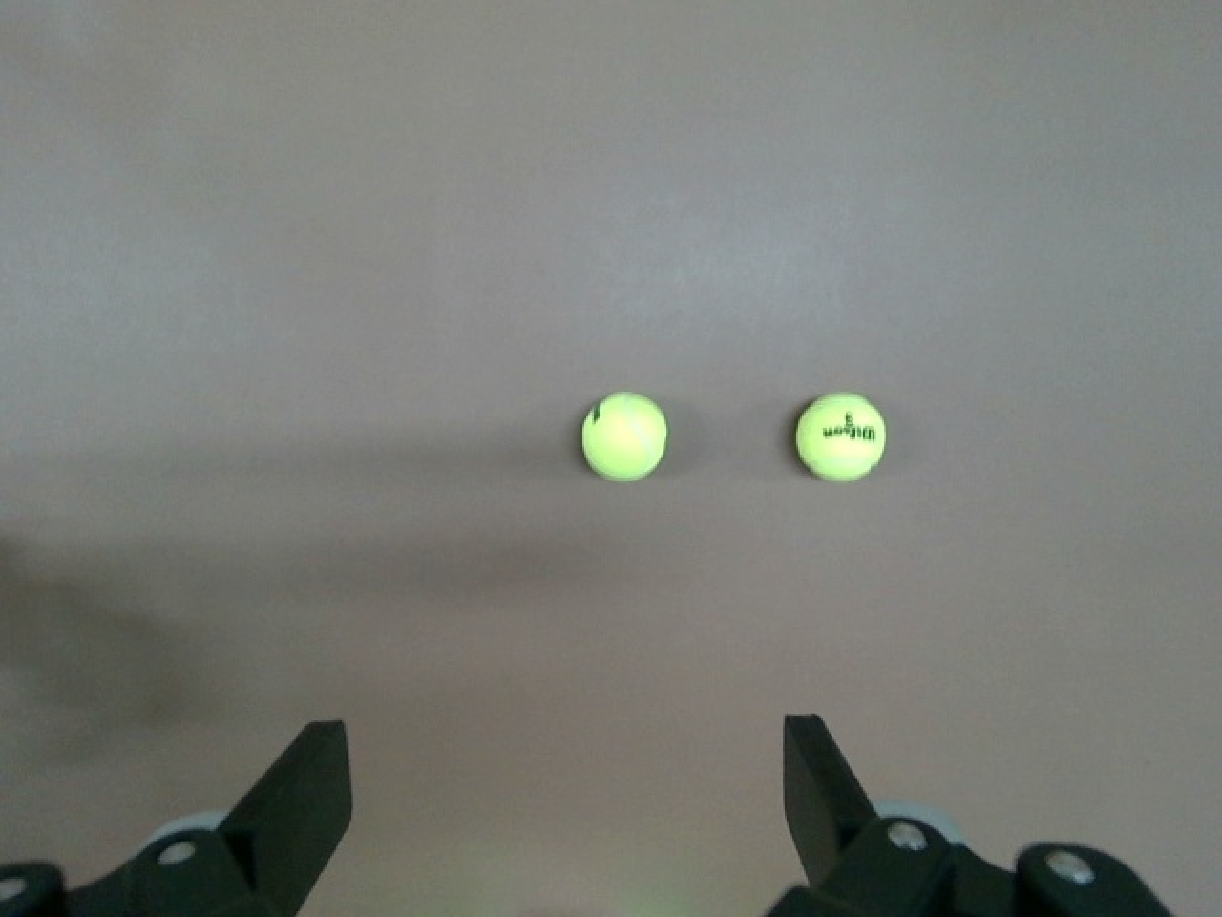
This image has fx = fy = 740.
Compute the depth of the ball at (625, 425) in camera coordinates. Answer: 55.9 centimetres from the camera.
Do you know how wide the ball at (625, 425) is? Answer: Roughly 6.3 centimetres.
